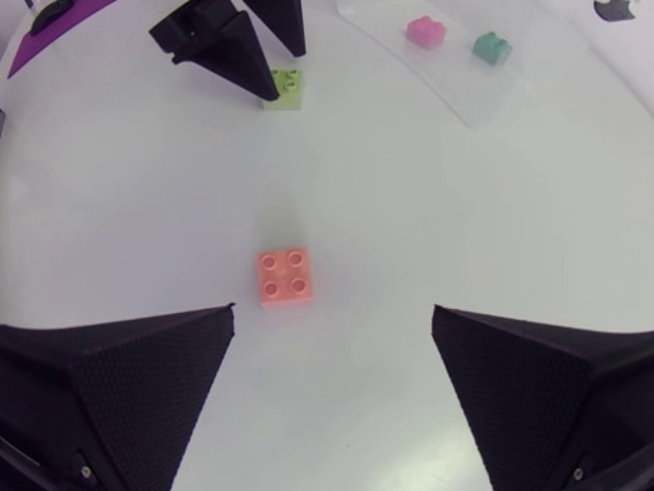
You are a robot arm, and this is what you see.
> Estimate the distance that separates the orange brick at (x=284, y=276) and point (x=141, y=10). In centimetres, please. Number only.
48.8
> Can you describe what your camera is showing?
Toy bricks are spread over a white surface, with one between your open gripper fingers, another by a second black gripper, and others in a see-through container.
> Need depth of the orange brick at (x=284, y=276) from the camera. In centimetres, please. Number only.
19.0
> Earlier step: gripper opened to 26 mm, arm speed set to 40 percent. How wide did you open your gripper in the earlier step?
I opened my gripper to 26 mm.
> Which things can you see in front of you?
I can see small toy bricks, a clear plastic container, black gripper fingers and a white tabletop.
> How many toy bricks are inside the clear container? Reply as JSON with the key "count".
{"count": 2}
> Which object lies further away from the lens, point (x=83, y=256) or point (x=141, y=10)?
point (x=141, y=10)
